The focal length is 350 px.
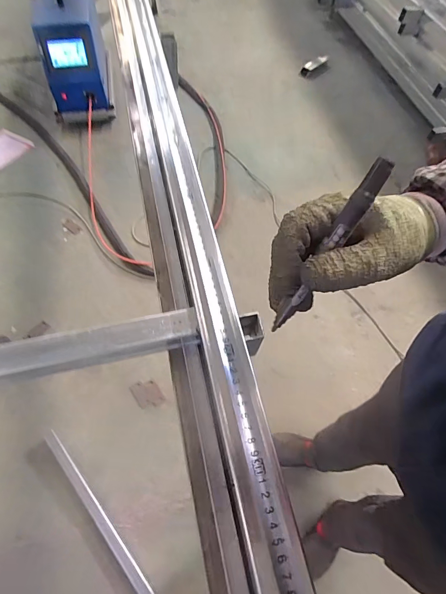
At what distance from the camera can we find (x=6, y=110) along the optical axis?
5.700 feet

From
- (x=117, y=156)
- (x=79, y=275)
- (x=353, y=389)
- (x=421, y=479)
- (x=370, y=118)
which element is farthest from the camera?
(x=370, y=118)

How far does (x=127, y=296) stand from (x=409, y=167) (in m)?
1.424

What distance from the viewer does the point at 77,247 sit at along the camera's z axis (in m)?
1.464

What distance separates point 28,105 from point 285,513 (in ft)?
7.103

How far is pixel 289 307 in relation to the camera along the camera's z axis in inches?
10.45

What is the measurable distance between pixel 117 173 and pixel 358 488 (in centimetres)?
156.5

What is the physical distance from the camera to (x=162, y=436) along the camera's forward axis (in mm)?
1119

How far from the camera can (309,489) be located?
102.3cm

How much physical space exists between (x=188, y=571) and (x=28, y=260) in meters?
1.200

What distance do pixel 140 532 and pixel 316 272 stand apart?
105.9 cm

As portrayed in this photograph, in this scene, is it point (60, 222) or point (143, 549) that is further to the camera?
point (60, 222)

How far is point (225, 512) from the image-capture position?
307mm

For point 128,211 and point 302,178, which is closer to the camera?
point 128,211

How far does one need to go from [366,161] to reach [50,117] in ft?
5.297

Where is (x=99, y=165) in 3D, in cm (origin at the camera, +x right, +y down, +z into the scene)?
(-57.4, -61.2, 161.4)

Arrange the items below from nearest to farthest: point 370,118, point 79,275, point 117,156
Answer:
1. point 79,275
2. point 117,156
3. point 370,118

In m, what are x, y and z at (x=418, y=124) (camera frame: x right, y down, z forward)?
(0.986, -0.871, 1.756)

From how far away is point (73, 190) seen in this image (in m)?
1.567

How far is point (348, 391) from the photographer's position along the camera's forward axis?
1.173 metres

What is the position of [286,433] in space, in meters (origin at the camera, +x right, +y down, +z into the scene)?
(0.202, 0.437, 1.115)

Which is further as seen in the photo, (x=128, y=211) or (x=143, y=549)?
(x=128, y=211)

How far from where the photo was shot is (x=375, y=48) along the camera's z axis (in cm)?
200.9
